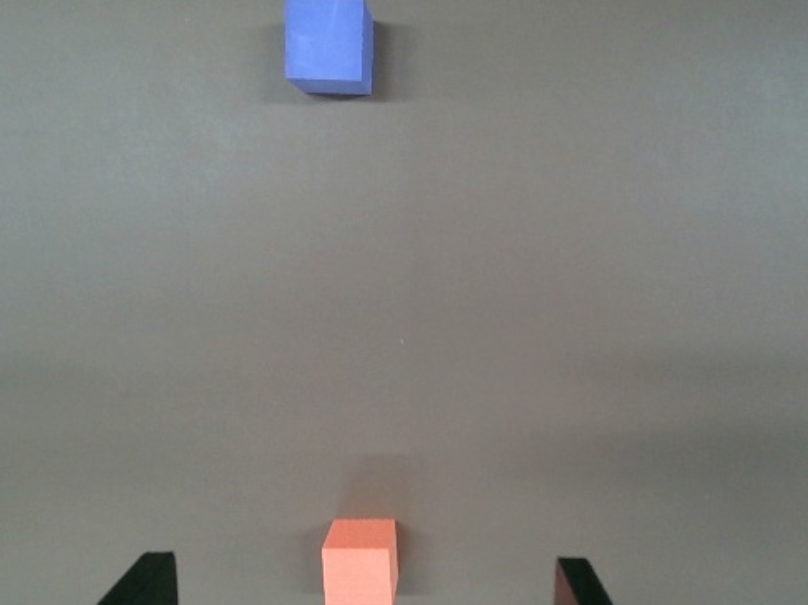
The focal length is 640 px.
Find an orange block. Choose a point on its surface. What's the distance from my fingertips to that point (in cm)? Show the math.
Where the fingertips would meet: at (371, 569), depth ≈ 16.4 cm
Orange block: at (360, 556), depth ≈ 56.7 cm
Ahead = object depth − fingertip depth = 56.7 − 16.4 = 40.3 cm
Right of the fingertips ≈ -3.6 cm
Down from the fingertips ≈ 13.5 cm
Distance = √(ahead² + right² + down²) = √(40.3² + (-3.6)² + 13.5²) = 42.7 cm
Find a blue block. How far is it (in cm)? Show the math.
Pixel: (327, 27)
Opposite edges: (286, 44), (372, 44)
Span in the image = 372 − 286 = 86 px
Physical span ≈ 6.6 cm
Distance from the camera = focal length × physical span / span in the image = 640 × 6.6 / 86 = 49.1 cm
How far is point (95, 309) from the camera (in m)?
0.597
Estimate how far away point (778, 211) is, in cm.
54.9
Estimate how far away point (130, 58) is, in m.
0.553
